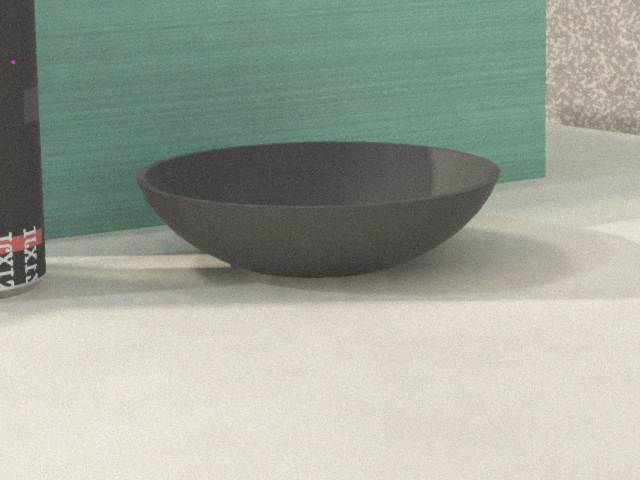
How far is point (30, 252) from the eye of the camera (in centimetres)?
78.7

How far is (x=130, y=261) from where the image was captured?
2.756 ft

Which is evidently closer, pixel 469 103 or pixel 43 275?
pixel 43 275

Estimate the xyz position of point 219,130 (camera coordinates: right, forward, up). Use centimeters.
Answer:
(-4.0, 90.8, 4.4)

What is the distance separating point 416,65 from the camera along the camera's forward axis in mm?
948

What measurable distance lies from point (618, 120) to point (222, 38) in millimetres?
2749

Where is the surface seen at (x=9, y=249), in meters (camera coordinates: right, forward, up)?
(-0.107, 0.779, -0.003)

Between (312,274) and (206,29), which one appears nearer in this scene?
(312,274)

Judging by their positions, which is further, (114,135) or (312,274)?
(114,135)

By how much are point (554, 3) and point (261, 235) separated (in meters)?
2.92

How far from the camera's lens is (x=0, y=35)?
764 mm

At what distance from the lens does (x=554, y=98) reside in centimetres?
367.2

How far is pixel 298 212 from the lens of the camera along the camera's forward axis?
767mm

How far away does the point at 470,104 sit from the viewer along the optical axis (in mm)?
965

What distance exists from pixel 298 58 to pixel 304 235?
16.4 cm

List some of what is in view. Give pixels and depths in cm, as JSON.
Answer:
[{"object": "bowl", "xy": [318, 183], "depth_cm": 88.7}]

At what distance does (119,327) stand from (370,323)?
0.08 m

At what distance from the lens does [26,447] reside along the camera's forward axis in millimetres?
616
